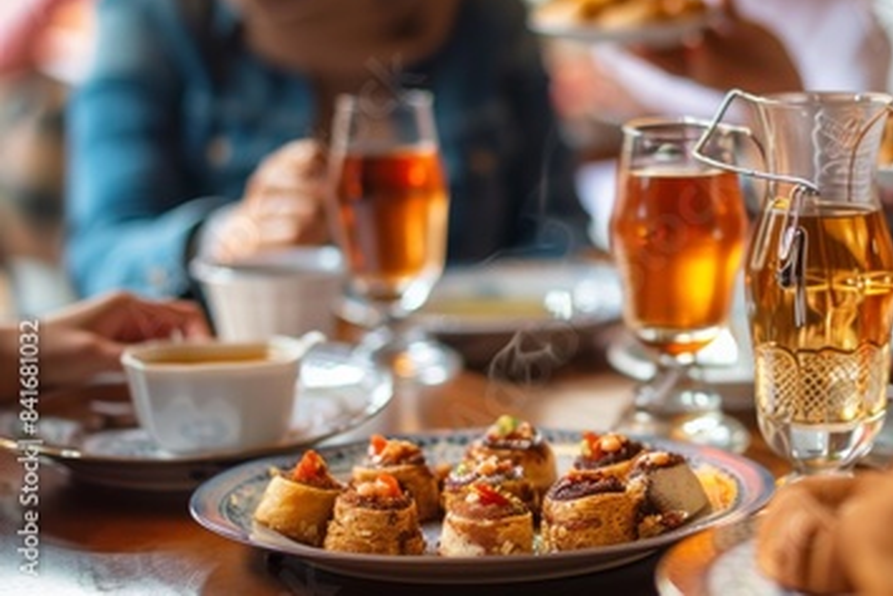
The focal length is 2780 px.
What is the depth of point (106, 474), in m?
1.431
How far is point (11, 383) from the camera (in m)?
1.581
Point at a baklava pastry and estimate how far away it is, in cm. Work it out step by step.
Position in the image: (376, 519)
Edges: (333, 519), (418, 519)
Span in pixels = 418 - 333 = 85 px
Real span ≈ 3.9 cm
Depth = focal length × real span / span in pixels = 2780 × 3.9 / 85 = 127.6 cm
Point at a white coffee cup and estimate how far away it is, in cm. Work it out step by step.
Position in the image: (215, 393)
Edges: (132, 396), (295, 391)
Span in pixels = √((295 - 132)² + (396 - 391)²) = 163 px
Real span ≈ 8.5 cm
Depth = focal length × real span / span in pixels = 2780 × 8.5 / 163 = 145.0 cm
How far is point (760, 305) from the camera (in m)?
1.343
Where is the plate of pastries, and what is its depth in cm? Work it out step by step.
Position in the image: (479, 501)
Edges: (192, 511), (770, 491)
Span in pixels = √((770 - 192)² + (511 - 491)²) = 578 px
Real span ≈ 26.7 cm
Depth = focal length × real span / span in pixels = 2780 × 26.7 / 578 = 128.4 cm
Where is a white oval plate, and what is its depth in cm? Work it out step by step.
Position in the image: (443, 569)
Edges: (197, 519), (770, 494)
Span in pixels = √((770 - 197)² + (519 - 494)²) = 574 px
Real span ≈ 27.1 cm
Depth = focal length × real span / span in pixels = 2780 × 27.1 / 574 = 131.3 cm
